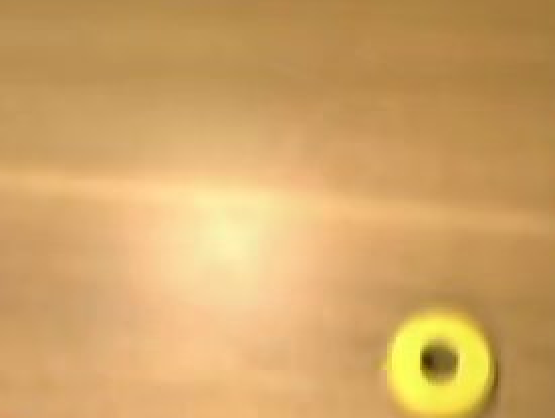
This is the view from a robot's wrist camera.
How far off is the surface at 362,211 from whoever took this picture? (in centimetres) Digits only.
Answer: 38.5
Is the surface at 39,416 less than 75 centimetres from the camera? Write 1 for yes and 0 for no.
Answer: 1
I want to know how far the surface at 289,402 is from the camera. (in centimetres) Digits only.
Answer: 34.9
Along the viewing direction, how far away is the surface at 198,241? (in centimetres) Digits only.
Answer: 38.8
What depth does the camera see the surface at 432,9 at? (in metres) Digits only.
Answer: 0.432
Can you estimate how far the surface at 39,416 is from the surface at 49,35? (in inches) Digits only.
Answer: 8.2
